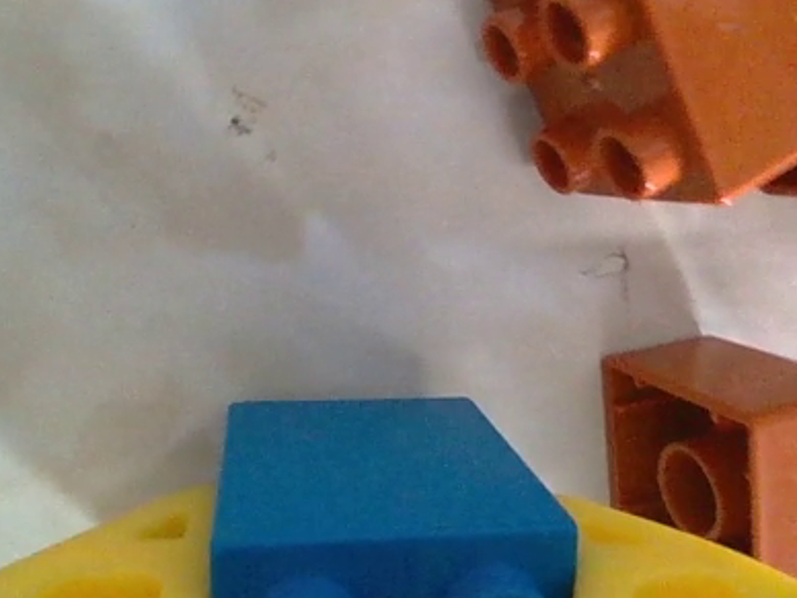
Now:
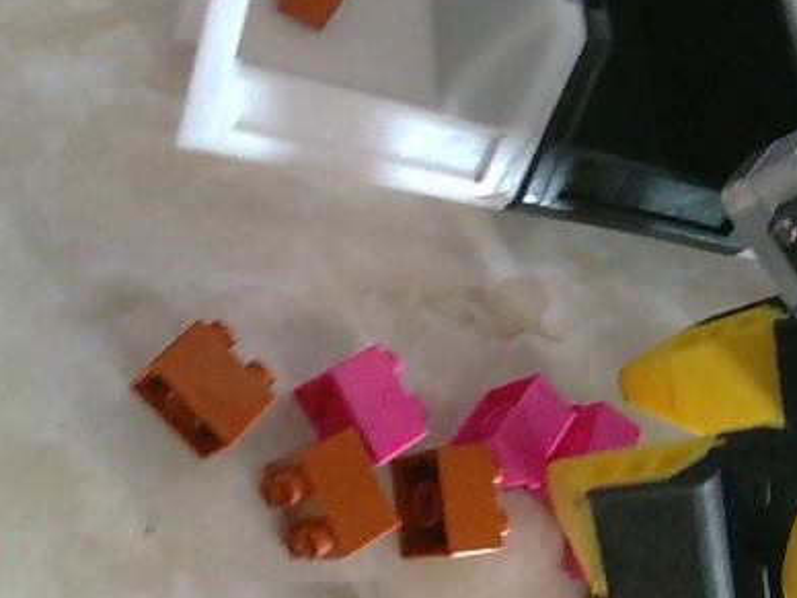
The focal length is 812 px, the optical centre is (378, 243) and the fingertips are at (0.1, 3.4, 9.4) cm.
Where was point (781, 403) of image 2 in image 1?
out of view
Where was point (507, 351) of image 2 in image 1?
out of view
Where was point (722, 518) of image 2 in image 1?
out of view
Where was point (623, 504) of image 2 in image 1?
out of view
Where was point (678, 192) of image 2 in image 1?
out of view
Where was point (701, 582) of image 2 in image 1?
out of view
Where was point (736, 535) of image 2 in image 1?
out of view
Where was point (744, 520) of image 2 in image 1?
out of view
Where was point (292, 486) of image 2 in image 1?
[589, 22]
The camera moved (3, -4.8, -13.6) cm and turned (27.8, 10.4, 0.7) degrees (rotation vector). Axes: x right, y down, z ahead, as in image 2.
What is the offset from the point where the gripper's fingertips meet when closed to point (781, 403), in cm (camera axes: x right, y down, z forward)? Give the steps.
In image 1: out of view, so can't triangulate
Estimated depth ≈ 26.8 cm
Right of the camera ≈ 13.4 cm
Down from the camera ≈ 5.4 cm
Offset = (right, down, depth) - fingertips = (13.4, 5.4, 26.8) - (0.1, 3.4, 9.4) = (13.3, 2.0, 17.4) cm
Between the fingers? no
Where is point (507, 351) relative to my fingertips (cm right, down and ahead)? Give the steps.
In image 1: out of view, so can't triangulate
Estimated depth ≈ 30.7 cm
Right of the camera = (x - centre x) × depth / focal length = (507 - 378) × 30.7 / 812 = 4.9 cm
Down from the camera = (y - centre y) × depth / focal length = (351 - 243) × 30.7 / 812 = 4.1 cm
Offset = (right, down, depth) - fingertips = (4.9, 4.1, 30.7) - (0.1, 3.4, 9.4) = (4.8, 0.7, 21.3) cm
Between the fingers? no
